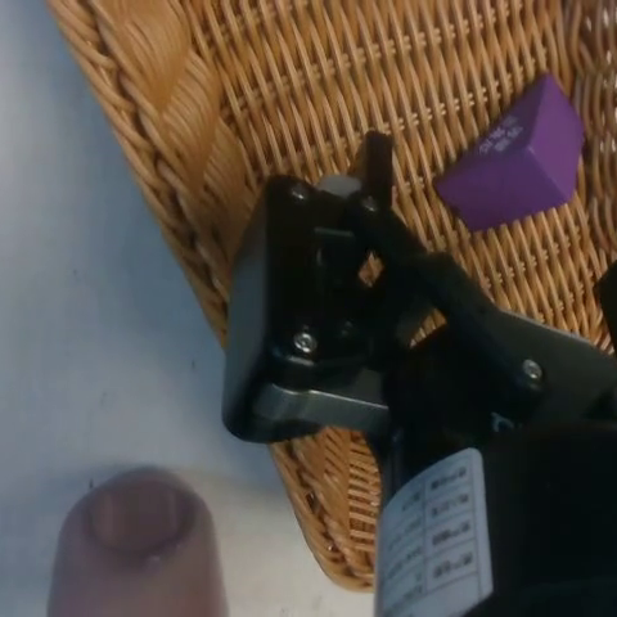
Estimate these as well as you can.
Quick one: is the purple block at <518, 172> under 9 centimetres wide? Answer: Yes
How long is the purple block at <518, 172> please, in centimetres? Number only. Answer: 5.9
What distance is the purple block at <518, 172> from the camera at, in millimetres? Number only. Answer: 279
